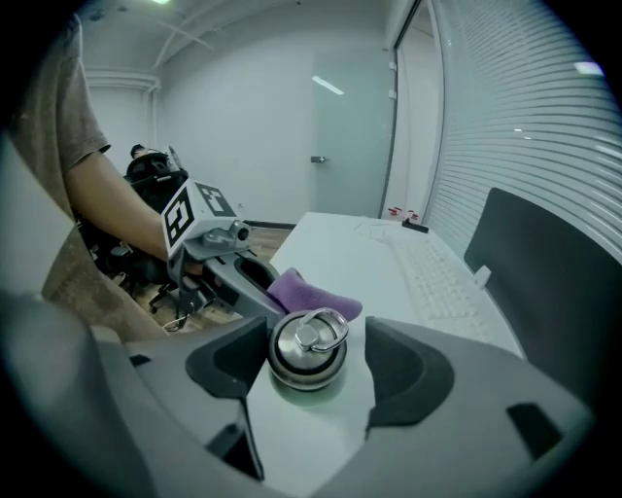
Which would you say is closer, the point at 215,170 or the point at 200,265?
the point at 200,265

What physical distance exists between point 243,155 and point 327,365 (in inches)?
92.22

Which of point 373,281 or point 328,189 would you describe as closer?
point 373,281

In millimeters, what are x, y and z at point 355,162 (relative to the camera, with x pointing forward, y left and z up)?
(1509, -466, 960)

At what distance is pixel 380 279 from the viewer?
321mm

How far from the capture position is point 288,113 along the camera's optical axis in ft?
4.53

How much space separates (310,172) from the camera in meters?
1.72

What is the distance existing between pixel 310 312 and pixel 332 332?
2.3 centimetres

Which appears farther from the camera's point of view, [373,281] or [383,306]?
[373,281]

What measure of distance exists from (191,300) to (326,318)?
177 millimetres

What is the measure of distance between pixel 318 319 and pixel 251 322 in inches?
1.79

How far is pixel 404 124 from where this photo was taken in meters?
1.27

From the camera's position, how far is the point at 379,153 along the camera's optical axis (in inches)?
53.38

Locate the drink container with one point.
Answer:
(307,349)

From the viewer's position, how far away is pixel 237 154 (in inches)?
67.79

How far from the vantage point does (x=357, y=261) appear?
384 millimetres

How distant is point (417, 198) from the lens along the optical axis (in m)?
1.56

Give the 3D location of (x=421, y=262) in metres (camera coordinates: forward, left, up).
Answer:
(0.322, -0.269, -0.038)
